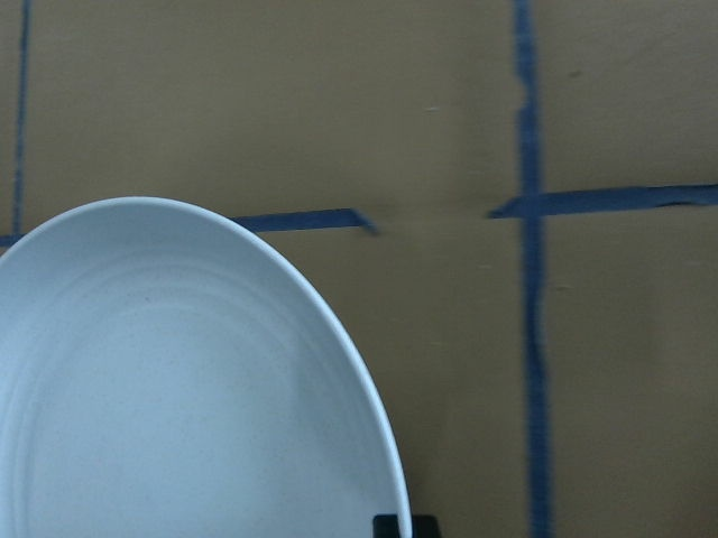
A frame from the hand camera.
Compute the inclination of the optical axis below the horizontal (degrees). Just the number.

63

